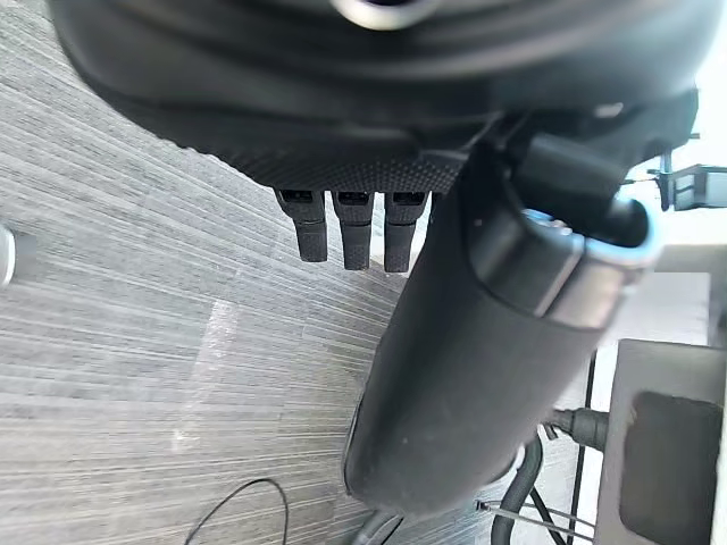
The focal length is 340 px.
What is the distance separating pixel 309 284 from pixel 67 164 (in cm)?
49.1

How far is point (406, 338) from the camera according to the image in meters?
0.062

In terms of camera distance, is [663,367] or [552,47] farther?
[663,367]

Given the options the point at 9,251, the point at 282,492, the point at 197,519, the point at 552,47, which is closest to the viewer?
the point at 552,47

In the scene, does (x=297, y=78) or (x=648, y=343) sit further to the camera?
(x=648, y=343)

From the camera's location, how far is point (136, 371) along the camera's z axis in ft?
1.919

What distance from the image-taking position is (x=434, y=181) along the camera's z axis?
0.072 m

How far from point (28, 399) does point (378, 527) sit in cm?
86.5

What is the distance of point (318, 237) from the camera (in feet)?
0.478

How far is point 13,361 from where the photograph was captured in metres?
0.465

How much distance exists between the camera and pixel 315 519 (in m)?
0.911

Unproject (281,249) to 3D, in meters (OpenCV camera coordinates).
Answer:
(-0.233, -0.090, 0.786)

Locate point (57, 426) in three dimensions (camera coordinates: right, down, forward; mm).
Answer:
(-495, 212, 507)

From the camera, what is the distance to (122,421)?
571 mm

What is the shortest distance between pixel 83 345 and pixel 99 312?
0.055m

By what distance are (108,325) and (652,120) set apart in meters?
0.703

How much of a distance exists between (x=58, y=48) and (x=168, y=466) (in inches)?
27.84

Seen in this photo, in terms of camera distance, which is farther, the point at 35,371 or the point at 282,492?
the point at 282,492

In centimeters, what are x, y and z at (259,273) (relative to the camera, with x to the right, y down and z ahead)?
(-26.9, -3.3, 74.8)

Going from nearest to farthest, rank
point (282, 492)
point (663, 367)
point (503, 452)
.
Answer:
point (503, 452) < point (663, 367) < point (282, 492)

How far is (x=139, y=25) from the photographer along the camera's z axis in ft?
0.126

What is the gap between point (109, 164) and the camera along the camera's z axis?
1.762ft

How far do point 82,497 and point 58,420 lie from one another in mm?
139
